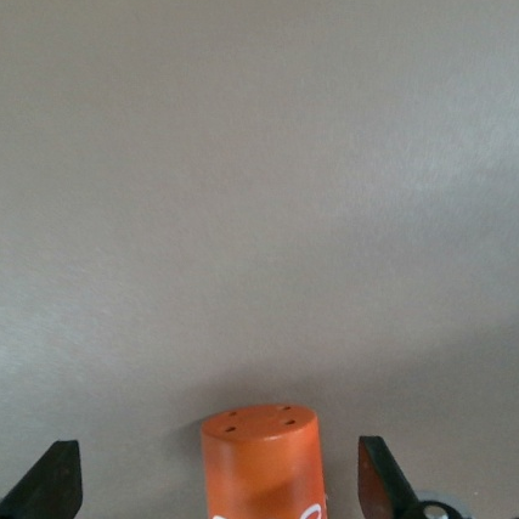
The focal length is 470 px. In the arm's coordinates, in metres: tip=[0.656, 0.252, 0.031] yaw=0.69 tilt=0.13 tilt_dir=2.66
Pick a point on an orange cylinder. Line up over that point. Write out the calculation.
Orange cylinder: at (263, 486)
Going straight down, the gripper lands at: (222, 447)
Error right in the image ≈ 0.014 m
Error up in the image ≈ -0.011 m
Image right, in the arm's axes = (cos(yaw), sin(yaw)) = (cos(0.69), sin(0.69)) = (0.771, 0.637)
Image up, in the arm's axes = (-sin(yaw), cos(yaw)) = (-0.637, 0.771)
Move = error right × image right + error up × image up = 0.014 × (0.771, 0.637) + (-0.011) × (-0.637, 0.771) = (0.018, 0.000) m
New position = tip + move = (0.656, 0.252) + (0.018, 0.000) = (0.674, 0.252) m
Distance to move = √(0.018² + 0.000²) = 0.018 m
Lined up already (within 0.02 m)? 0.018 < 0.02, so yes
